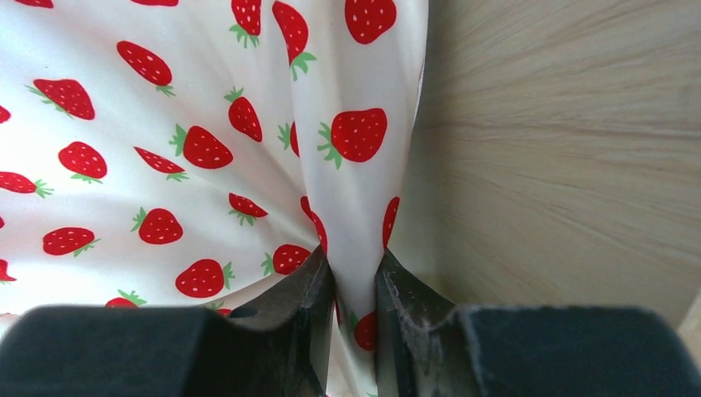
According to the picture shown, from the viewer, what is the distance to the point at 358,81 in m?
0.109

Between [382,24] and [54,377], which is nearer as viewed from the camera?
[54,377]

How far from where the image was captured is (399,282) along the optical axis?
9.5 centimetres

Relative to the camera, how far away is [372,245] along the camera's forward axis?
117mm

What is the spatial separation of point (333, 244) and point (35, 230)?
0.547 feet

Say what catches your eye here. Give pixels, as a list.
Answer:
- wooden end board (562, 149)

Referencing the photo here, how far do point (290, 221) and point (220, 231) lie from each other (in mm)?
36

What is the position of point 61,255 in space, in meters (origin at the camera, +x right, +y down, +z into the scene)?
(-0.149, 0.027, 0.179)

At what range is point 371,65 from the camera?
0.359ft

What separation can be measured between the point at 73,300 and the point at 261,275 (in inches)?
3.96

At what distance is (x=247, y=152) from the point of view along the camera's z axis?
165 mm

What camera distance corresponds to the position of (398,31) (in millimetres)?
109

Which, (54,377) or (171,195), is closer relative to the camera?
(54,377)

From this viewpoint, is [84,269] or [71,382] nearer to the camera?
[71,382]

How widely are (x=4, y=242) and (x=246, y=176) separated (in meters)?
0.130

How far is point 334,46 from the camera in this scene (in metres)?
0.105

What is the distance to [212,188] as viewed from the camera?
170mm

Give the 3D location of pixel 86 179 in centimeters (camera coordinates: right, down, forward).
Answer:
(-13.1, -1.1, 17.3)
